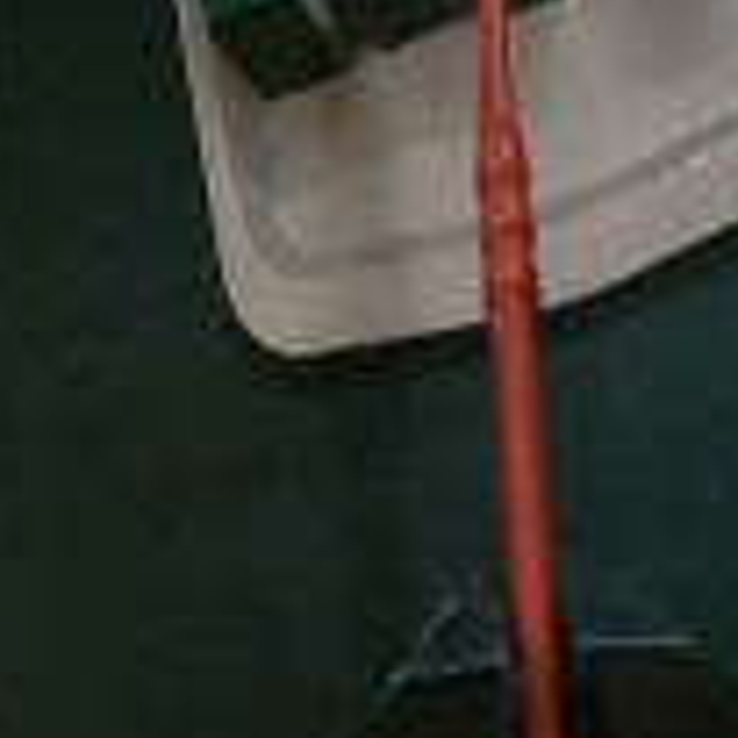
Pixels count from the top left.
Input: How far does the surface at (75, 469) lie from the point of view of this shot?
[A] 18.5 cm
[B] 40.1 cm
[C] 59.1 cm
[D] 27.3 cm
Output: [D] 27.3 cm
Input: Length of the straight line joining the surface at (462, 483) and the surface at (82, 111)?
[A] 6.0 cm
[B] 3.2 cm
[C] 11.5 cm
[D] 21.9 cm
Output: [C] 11.5 cm
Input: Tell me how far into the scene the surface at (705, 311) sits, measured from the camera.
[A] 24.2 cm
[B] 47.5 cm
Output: [A] 24.2 cm
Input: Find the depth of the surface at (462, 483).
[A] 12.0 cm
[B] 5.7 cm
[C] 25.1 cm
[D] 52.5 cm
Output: [C] 25.1 cm
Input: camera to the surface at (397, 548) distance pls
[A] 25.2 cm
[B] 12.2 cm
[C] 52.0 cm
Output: [A] 25.2 cm
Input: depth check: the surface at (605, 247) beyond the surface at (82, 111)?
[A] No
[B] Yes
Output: [A] No
